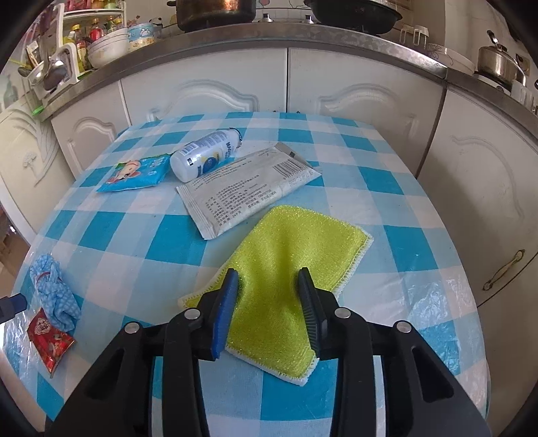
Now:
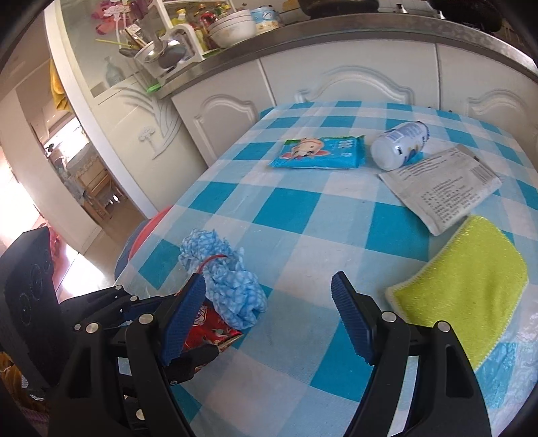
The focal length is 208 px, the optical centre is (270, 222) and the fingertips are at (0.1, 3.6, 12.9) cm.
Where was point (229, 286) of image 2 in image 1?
[44, 293]
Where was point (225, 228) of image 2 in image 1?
[63, 252]
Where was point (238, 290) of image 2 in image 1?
[49, 296]
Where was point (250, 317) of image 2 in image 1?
[64, 320]
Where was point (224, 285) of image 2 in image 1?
[42, 293]
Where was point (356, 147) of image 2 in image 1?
[164, 164]
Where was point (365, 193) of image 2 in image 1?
[158, 208]
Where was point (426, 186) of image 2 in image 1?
[212, 192]
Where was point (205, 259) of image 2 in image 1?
[39, 275]
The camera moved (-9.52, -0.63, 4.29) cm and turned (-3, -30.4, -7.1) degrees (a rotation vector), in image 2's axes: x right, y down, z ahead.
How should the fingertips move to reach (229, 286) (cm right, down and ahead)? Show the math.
Match in image 1: (44, 293)
Lens distortion: too large to triangulate
Estimated depth ≈ 12.1 cm
Right of the camera ≈ -2.5 cm
Down from the camera ≈ 3.9 cm
From the fingertips = (right, down, depth) − fingertips = (-2.5, 3.9, 12.1) − (0.1, 3.6, 12.9) = (-2.6, 0.3, -0.8) cm
Between the fingers? maybe
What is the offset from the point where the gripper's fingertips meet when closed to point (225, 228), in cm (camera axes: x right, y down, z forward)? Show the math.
Match in image 1: (63, 252)
Lens distortion: too large to triangulate
Estimated depth ≈ 21.9 cm
Right of the camera ≈ -4.9 cm
Down from the camera ≈ 0.7 cm
From the fingertips = (right, down, depth) − fingertips = (-4.9, 0.7, 21.9) − (0.1, 3.6, 12.9) = (-5.0, -2.9, 9.0) cm
Between the fingers? no
